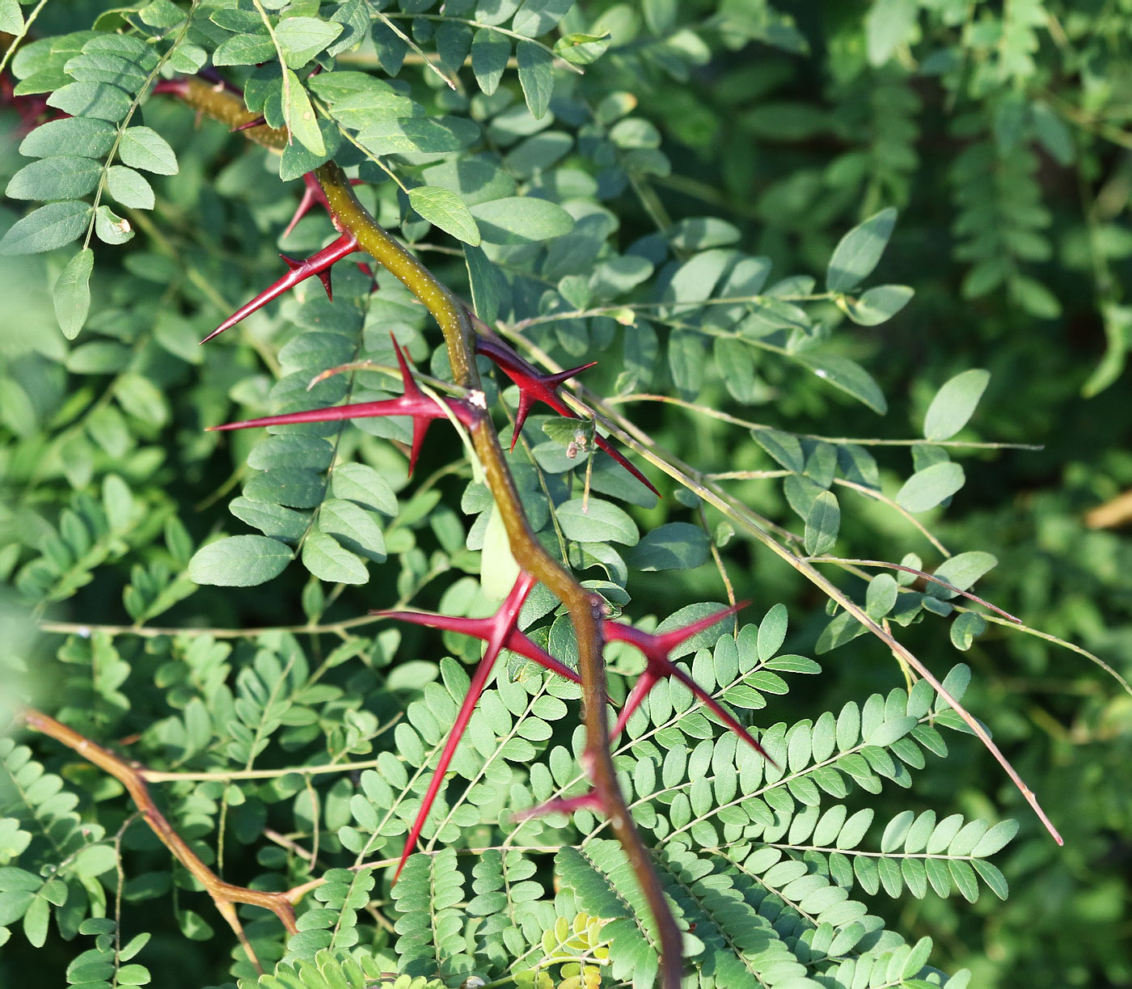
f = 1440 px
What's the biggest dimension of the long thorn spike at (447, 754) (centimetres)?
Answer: 5.5
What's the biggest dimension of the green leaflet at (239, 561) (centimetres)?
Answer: 2.8
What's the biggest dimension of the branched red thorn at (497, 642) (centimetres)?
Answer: 7.4
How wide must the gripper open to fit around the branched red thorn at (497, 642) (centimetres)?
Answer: 4.8
